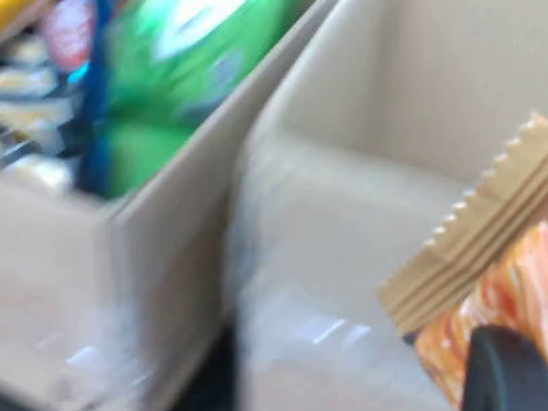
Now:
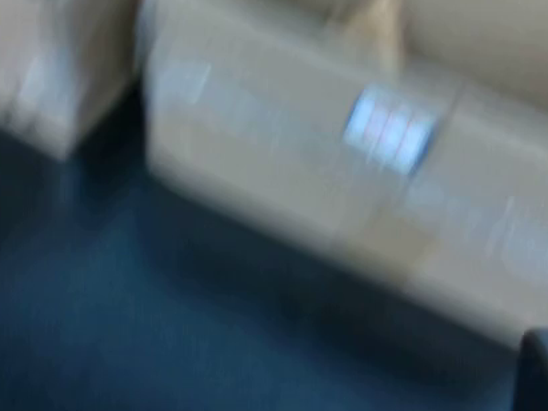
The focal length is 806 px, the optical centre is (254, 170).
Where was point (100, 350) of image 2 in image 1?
out of view
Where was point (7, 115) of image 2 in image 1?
[51, 400]
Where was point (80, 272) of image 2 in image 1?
out of view
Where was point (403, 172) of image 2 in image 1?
out of view
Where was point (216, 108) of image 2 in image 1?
[344, 348]
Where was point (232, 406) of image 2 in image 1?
out of view
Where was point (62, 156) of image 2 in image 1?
out of view
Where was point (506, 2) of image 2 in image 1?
out of view
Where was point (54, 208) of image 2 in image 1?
out of view
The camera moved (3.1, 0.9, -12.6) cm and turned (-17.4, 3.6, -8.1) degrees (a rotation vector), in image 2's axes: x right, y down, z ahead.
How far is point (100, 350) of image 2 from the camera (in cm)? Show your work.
Same point in image 1: out of view, so can't triangulate
Depth ≈ 45.3 cm
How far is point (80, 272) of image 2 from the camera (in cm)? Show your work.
Same point in image 1: out of view, so can't triangulate
Depth ≈ 47.5 cm
